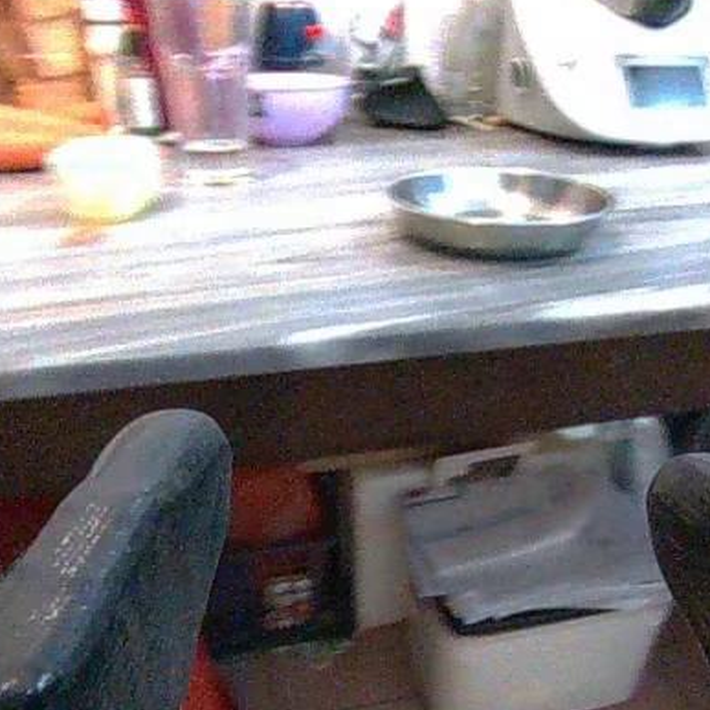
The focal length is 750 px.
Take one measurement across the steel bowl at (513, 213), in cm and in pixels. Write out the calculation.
Actual size ≈ 13.2 cm
Edges: (396, 205), (601, 219)
Size in pixels = sqrt((601 - 396)^2 + (219 - 205)^2) = 205 px
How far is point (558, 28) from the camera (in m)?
0.793
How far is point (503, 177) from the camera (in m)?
0.572
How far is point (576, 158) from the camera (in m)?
0.785
